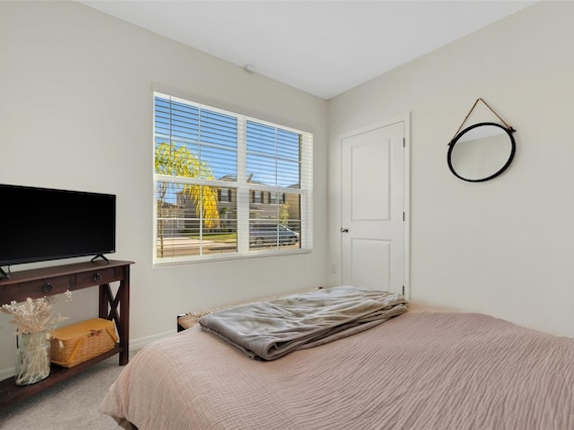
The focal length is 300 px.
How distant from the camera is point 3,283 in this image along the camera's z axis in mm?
1579

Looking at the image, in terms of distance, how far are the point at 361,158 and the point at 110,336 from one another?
2882mm

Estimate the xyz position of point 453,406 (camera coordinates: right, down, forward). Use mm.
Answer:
(463, 532, 821)

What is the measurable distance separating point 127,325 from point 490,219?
9.52 ft

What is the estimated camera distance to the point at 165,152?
2.69 meters

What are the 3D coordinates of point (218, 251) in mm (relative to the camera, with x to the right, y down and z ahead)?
(-670, 365, 3010)

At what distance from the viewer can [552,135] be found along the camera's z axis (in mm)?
2079

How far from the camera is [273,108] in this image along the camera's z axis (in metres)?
3.37

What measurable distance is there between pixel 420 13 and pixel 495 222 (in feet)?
5.72

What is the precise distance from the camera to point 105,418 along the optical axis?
1.64m

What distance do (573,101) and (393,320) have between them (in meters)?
1.99

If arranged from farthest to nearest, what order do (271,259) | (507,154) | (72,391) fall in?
1. (271,259)
2. (507,154)
3. (72,391)

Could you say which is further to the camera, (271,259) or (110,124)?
(271,259)

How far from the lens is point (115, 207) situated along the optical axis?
90.4 inches

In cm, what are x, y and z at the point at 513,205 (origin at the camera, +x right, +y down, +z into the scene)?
(176, -7, 226)

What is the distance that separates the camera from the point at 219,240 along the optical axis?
3.02m

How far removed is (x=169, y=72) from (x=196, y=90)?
26 cm

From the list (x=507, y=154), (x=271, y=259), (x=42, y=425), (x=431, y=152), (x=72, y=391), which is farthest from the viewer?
(x=271, y=259)

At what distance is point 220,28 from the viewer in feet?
8.27

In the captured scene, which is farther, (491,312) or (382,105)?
(382,105)

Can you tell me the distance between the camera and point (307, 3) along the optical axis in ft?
7.23

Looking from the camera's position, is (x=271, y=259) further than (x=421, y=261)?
Yes

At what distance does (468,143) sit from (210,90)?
2.38m
